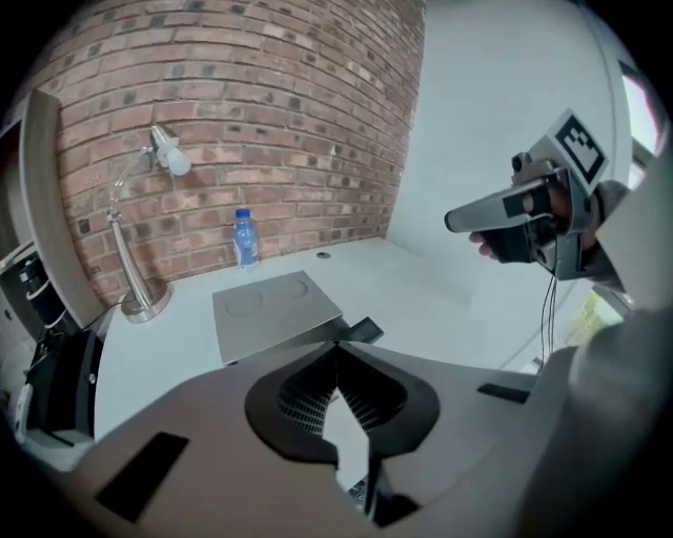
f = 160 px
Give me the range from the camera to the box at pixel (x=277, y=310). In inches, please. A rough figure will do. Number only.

12

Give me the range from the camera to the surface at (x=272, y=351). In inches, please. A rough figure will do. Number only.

9

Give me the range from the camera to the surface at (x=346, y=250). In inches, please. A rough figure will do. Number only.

29

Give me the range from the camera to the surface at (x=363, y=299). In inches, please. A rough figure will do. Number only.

18

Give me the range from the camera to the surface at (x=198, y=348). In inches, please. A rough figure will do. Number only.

9

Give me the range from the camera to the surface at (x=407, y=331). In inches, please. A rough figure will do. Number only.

15

